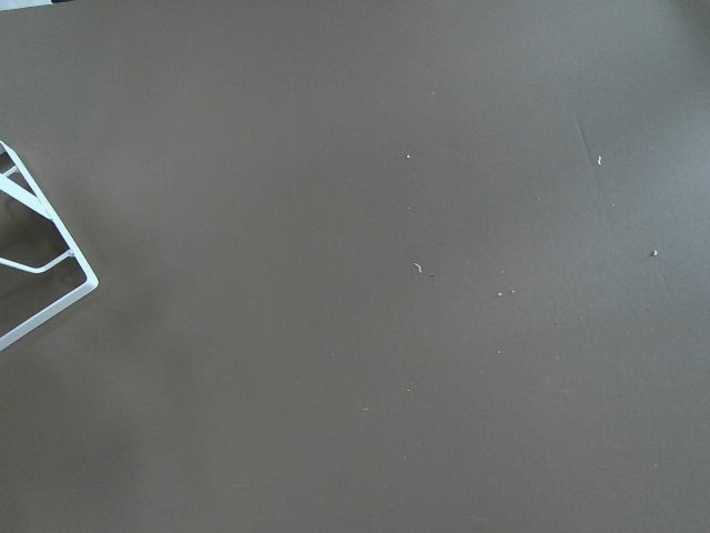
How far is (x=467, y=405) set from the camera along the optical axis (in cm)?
34.7

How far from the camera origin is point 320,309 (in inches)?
14.12

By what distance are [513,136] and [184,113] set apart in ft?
0.820

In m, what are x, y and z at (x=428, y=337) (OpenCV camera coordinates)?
(0.051, 0.047, 0.357)

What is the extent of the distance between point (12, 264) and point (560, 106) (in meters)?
0.403

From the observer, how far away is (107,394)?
0.340m

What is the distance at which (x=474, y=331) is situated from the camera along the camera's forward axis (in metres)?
0.359

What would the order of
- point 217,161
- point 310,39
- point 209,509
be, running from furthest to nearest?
point 310,39, point 217,161, point 209,509

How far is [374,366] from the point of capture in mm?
351

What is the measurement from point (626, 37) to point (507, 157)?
0.152m

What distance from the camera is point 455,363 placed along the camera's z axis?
1.161 feet

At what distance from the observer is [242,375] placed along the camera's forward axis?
0.347m

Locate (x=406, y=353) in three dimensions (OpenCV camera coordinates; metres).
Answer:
(0.035, 0.058, 0.354)

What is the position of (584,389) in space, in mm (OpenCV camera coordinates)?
(156, 82, 353)

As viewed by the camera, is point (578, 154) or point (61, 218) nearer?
point (61, 218)

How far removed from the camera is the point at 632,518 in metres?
0.335

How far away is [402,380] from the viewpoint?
13.77 inches

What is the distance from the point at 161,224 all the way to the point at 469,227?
22.2 cm

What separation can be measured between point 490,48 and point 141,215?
29.9 cm

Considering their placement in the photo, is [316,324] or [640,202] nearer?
[316,324]

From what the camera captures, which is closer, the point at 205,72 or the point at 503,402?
the point at 503,402

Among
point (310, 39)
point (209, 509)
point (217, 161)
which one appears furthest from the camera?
point (310, 39)

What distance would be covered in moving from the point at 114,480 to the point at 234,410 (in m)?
0.086
